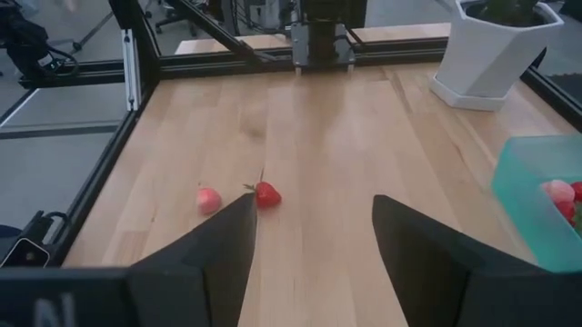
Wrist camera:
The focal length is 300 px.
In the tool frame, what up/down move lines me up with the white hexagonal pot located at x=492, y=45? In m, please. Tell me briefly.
You'd move 0.066m up.
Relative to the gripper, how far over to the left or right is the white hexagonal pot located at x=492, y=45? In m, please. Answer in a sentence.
The TCP must translate sideways to align with the white hexagonal pot located at x=492, y=45, by 0.274m right.
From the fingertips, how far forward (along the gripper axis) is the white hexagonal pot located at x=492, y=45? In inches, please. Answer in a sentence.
Projected onto the approach axis, the distance from the fingertips to the white hexagonal pot located at x=492, y=45 comes to 13.8in.
